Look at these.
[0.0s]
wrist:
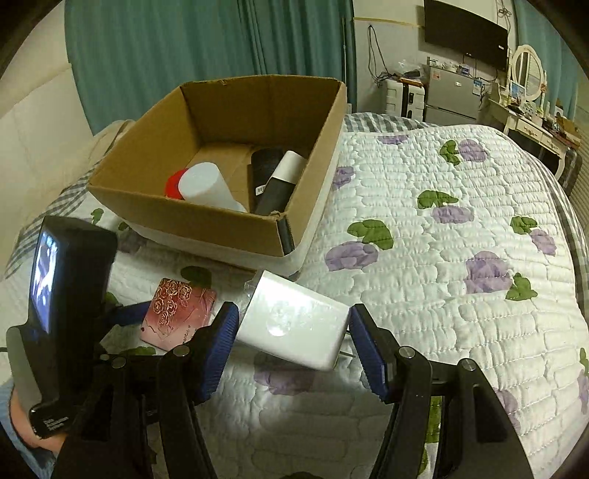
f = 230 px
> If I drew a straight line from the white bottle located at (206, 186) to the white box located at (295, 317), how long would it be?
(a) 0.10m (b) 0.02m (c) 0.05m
a
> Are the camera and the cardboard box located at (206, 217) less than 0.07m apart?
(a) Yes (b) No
b
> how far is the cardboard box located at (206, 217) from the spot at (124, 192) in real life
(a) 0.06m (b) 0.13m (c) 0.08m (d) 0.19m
c
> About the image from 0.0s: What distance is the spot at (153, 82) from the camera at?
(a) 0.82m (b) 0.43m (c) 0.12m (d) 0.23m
a
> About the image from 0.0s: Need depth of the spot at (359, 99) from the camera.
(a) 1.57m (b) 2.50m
a
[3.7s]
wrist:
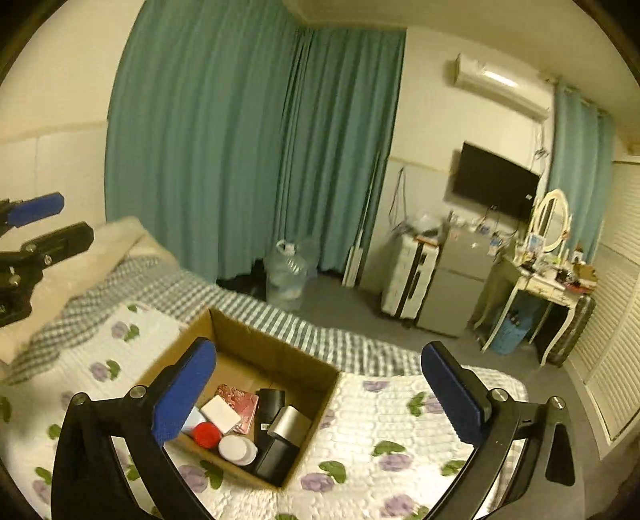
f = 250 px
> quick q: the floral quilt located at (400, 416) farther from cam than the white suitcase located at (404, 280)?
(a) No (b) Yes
a
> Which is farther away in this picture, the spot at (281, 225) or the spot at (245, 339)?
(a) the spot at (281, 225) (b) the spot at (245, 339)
a
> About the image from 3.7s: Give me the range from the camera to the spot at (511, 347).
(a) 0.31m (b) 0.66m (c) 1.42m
c
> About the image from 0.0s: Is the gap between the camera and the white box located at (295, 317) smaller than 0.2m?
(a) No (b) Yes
b
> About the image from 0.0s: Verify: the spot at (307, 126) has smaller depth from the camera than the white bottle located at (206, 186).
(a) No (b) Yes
a
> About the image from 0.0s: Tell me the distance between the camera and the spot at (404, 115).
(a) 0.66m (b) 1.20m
b
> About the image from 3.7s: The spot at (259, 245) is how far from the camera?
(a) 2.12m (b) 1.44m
a
